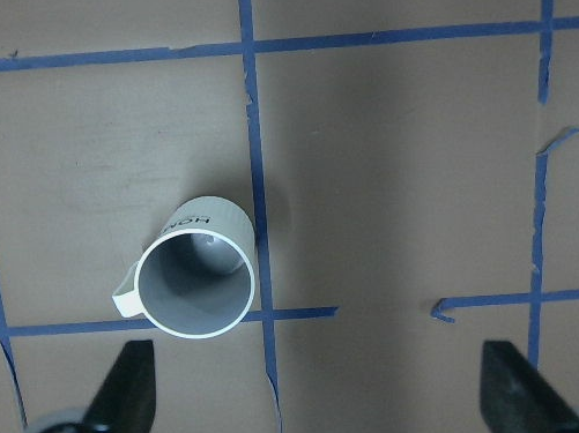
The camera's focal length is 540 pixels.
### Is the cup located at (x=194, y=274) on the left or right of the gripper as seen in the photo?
left

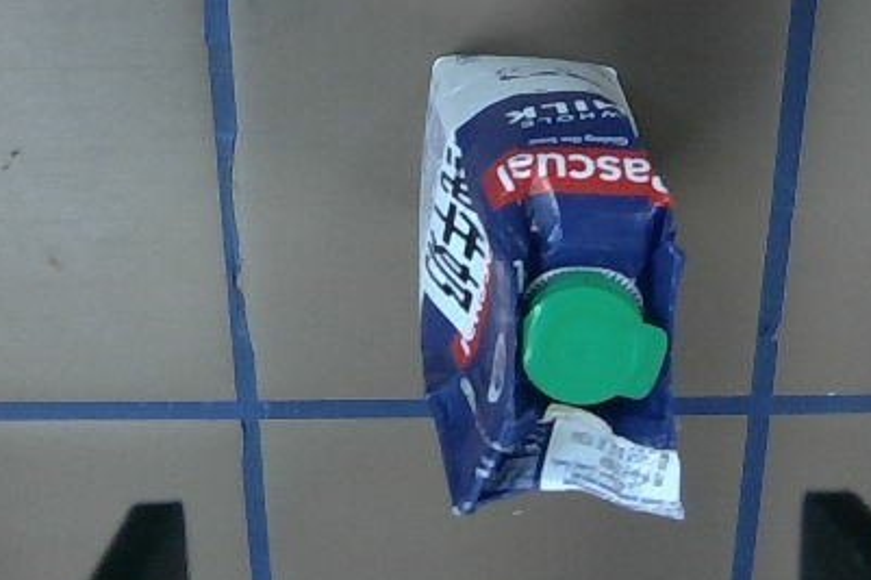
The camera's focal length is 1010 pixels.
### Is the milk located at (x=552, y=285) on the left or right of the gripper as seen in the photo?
right

